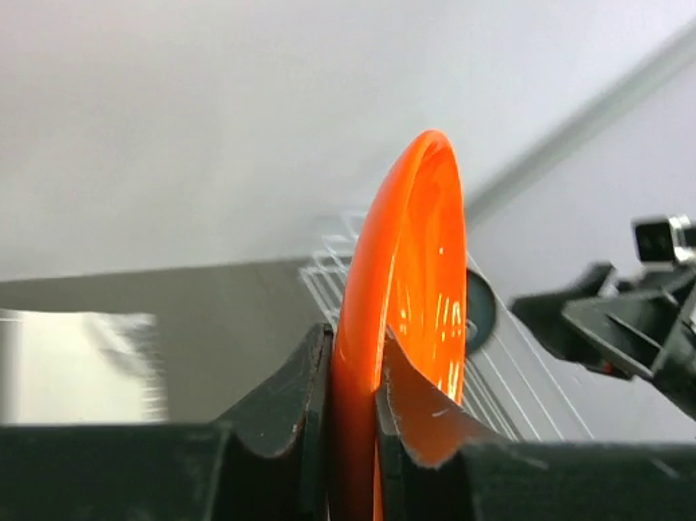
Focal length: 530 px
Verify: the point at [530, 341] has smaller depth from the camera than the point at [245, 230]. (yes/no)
No
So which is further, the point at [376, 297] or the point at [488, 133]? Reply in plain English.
The point at [488, 133] is further.
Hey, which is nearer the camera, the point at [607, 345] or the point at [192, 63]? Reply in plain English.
The point at [192, 63] is nearer.
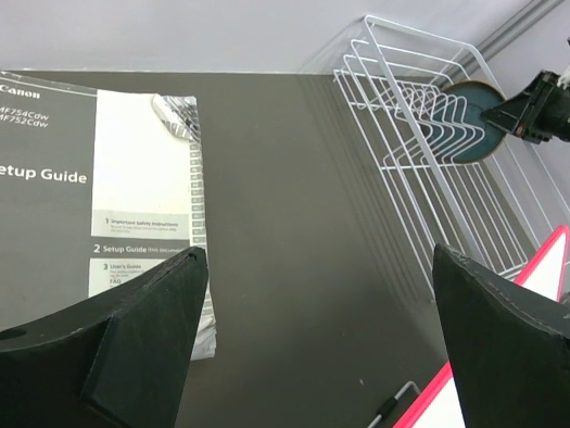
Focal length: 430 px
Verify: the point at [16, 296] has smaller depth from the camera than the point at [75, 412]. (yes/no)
No
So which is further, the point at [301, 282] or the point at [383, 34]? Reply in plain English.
The point at [383, 34] is further.
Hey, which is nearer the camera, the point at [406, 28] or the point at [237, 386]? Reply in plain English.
The point at [237, 386] is nearer.
